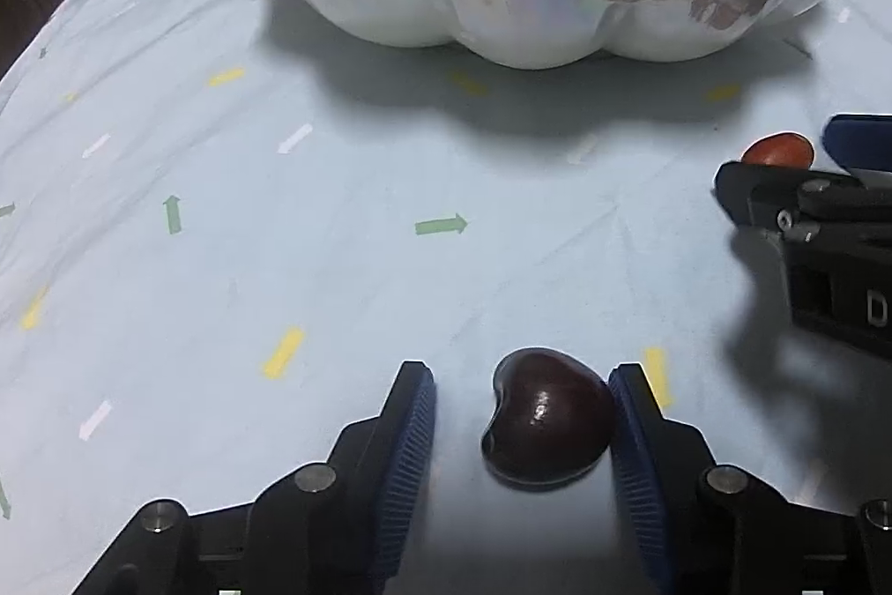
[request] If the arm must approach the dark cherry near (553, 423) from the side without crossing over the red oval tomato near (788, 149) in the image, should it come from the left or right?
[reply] left
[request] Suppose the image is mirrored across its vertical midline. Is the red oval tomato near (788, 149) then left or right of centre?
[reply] left
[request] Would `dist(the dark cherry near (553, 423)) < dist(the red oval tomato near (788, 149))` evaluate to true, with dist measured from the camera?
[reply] yes
